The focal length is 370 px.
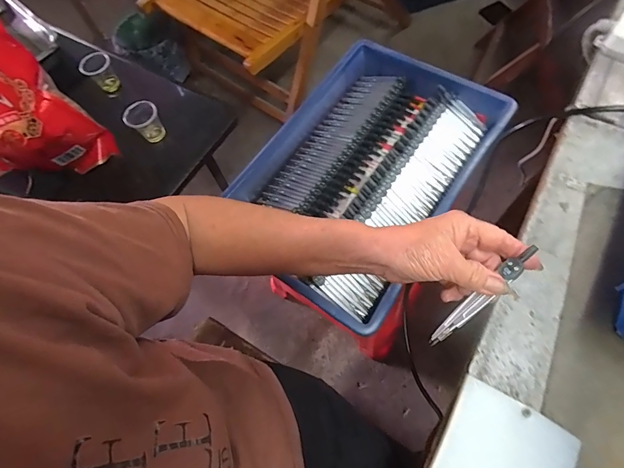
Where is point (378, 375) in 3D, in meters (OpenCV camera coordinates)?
(0.164, 0.349, 0.904)

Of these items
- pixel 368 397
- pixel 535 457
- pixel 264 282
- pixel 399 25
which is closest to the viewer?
pixel 535 457

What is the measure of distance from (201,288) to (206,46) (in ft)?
2.60

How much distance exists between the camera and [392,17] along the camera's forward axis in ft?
4.54

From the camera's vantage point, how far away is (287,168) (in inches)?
23.67

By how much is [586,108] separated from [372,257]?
0.32 meters

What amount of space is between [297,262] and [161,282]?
11.8cm

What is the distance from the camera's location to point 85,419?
7.33 inches

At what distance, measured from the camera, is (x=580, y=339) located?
1.070 feet

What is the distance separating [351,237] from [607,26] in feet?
1.43

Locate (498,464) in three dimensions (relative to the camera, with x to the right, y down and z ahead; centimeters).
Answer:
(14.6, 18.0, 28.6)

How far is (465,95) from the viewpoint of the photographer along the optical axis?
578 millimetres

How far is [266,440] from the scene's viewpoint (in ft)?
1.11

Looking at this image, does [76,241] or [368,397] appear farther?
[368,397]

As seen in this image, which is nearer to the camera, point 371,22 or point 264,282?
point 264,282

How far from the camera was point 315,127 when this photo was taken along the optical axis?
63.2 cm

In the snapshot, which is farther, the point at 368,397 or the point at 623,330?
the point at 368,397

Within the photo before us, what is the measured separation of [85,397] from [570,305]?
1.265ft

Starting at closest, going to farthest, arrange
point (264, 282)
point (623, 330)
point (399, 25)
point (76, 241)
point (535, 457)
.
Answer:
point (76, 241), point (535, 457), point (623, 330), point (264, 282), point (399, 25)

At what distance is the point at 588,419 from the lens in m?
0.30

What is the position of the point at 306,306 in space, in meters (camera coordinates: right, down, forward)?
(-0.015, 0.194, 0.982)

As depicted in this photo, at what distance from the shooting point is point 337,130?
0.61 m

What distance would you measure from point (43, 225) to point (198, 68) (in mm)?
1219
